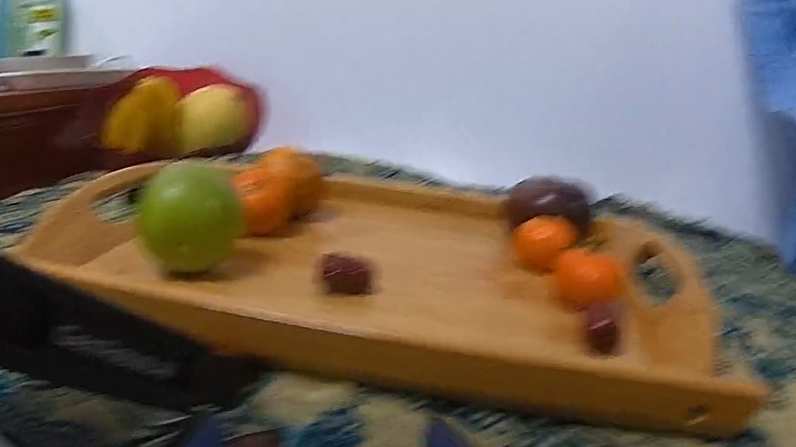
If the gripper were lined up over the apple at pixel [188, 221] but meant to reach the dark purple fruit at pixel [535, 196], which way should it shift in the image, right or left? Right.
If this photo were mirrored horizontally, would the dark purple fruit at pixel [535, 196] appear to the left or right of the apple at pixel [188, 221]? Left.
